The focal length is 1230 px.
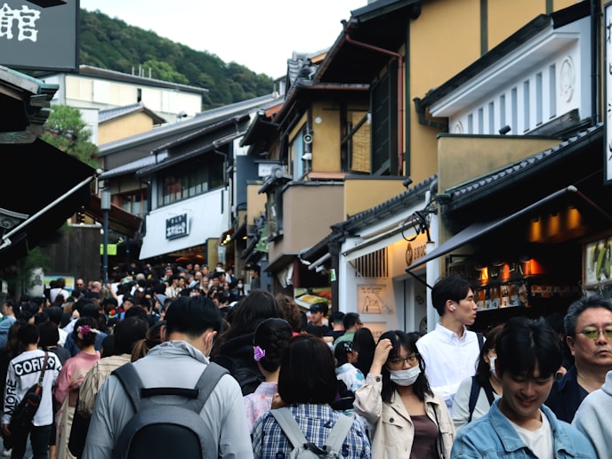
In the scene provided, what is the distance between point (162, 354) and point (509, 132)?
671 inches

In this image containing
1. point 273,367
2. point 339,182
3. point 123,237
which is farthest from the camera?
point 123,237

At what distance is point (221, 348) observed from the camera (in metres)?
8.10

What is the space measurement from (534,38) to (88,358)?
35.2 feet

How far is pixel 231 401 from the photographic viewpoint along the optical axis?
19.4 ft

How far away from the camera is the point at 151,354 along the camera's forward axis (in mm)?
6016

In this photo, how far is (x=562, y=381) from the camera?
637cm

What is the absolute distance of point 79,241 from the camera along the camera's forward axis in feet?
161

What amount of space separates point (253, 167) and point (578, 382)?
42.5 meters

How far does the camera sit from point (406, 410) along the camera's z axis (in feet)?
23.9

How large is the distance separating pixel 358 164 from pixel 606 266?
18.4m

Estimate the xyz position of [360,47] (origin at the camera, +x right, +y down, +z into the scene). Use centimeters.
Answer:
(124, -411, 2765)

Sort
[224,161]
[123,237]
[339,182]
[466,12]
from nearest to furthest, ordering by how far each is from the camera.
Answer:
1. [466,12]
2. [339,182]
3. [224,161]
4. [123,237]

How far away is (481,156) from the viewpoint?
19627 millimetres

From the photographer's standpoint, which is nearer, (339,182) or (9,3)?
(9,3)

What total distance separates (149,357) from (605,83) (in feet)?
30.8

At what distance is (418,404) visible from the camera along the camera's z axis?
24.1 ft

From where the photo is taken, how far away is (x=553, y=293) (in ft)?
57.3

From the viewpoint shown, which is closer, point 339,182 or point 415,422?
point 415,422

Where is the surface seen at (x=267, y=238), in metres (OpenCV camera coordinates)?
(-1.15, 0.28, 36.50)

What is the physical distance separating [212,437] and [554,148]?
1102cm

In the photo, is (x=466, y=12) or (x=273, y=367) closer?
(x=273, y=367)

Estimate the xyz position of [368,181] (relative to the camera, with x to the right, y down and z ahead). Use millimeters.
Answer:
(1373, -1042, 26817)
